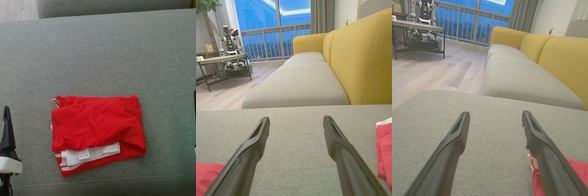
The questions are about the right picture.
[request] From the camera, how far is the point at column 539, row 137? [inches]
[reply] About 3.0 inches
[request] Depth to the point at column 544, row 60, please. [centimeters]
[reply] About 140.4 centimeters
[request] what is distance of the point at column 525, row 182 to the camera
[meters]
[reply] About 0.218 meters
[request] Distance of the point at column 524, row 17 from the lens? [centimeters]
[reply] About 306.2 centimeters
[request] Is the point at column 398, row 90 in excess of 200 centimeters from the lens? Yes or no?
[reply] No
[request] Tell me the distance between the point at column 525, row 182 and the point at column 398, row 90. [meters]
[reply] About 1.221 meters
